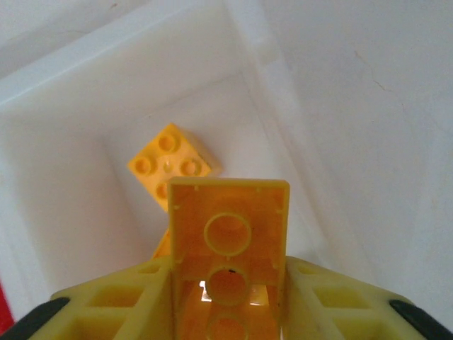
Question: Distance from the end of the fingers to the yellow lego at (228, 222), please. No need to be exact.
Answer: 23 millimeters.

